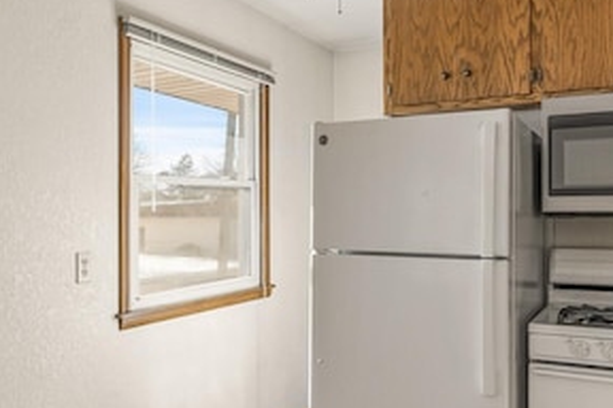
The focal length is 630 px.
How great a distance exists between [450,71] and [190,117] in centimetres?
127

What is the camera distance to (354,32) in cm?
403

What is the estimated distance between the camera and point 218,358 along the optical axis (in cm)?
320

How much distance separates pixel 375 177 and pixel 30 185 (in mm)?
1236

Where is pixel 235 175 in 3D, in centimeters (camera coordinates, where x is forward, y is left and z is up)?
(350, 40, 15)

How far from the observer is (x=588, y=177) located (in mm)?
2334

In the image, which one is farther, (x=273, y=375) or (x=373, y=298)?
(x=273, y=375)

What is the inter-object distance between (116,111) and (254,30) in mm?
1205

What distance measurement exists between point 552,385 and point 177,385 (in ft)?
5.44

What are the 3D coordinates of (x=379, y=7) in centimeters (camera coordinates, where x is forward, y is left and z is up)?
(354, -40, 108)

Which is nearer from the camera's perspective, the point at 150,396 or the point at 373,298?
the point at 373,298

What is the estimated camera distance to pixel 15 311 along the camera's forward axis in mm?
2158

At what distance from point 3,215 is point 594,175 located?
6.91 ft

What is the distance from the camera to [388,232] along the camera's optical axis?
7.42ft

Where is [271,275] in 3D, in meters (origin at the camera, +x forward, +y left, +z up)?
(3.69, 0.21, -0.43)

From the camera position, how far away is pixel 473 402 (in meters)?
2.09

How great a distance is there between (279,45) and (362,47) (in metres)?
0.76

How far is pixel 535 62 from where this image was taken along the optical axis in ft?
8.30

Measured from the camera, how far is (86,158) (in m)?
2.47

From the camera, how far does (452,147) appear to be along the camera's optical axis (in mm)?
2160

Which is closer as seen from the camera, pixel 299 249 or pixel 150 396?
pixel 150 396

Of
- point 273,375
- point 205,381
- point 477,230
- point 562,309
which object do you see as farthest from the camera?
point 273,375

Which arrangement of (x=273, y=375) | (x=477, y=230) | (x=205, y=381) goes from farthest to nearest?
(x=273, y=375)
(x=205, y=381)
(x=477, y=230)
